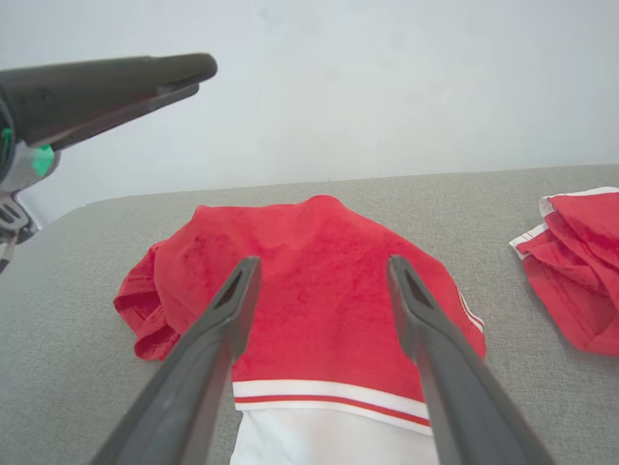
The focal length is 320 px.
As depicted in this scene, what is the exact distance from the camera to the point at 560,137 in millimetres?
486

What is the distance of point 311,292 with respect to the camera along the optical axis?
8.56 inches

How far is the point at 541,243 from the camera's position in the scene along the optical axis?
0.239 meters

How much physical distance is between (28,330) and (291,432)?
1.001 ft

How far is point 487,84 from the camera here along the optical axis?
0.475 metres

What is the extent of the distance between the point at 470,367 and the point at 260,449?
0.172 m

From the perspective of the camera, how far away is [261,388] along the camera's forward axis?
0.204 m

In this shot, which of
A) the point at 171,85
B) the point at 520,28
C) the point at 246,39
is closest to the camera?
the point at 171,85

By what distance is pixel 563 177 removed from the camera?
366 millimetres

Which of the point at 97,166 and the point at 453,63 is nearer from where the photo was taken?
the point at 453,63

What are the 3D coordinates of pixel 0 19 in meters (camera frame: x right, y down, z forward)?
(-0.634, -0.434, 0.636)

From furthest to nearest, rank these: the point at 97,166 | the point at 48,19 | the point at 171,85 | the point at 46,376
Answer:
the point at 97,166 → the point at 48,19 → the point at 46,376 → the point at 171,85

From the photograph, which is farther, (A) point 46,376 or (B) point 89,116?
(A) point 46,376

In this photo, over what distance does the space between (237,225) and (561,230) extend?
0.250 meters

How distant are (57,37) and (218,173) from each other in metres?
0.403

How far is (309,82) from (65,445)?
0.552m

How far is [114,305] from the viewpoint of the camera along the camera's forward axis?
291 millimetres

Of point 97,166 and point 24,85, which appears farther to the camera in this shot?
point 97,166

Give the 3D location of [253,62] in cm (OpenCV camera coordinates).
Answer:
(-9.9, -29.8, 55.6)

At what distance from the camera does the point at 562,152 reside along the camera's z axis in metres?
0.497

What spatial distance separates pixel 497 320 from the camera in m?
0.220

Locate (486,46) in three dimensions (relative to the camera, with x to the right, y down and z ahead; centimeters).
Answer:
(26.5, -28.0, 44.8)
